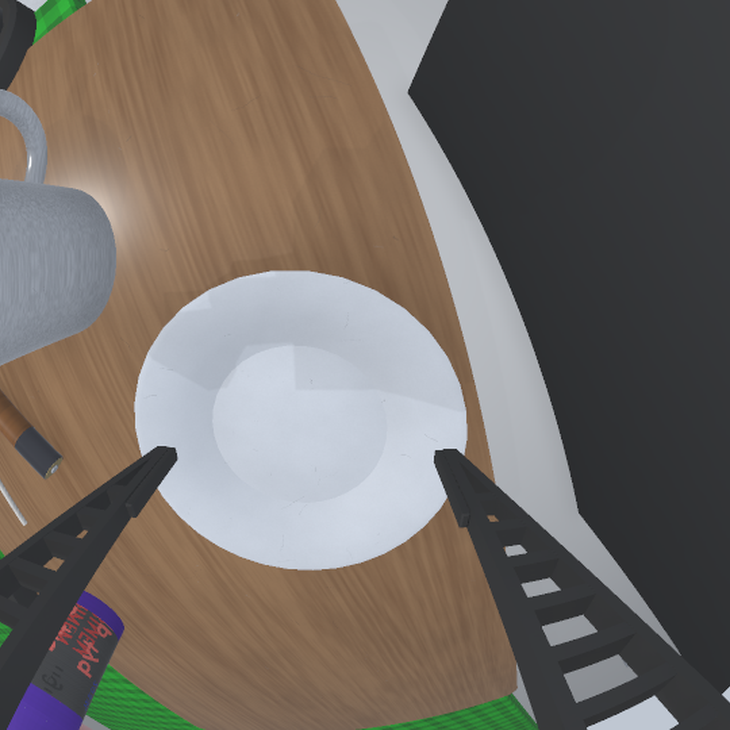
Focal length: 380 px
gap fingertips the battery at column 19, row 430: 17 centimetres
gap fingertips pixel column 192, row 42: 18 centimetres
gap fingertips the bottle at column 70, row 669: 26 centimetres
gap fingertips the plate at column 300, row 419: 5 centimetres
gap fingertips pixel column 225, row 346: 6 centimetres
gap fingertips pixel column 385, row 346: 5 centimetres
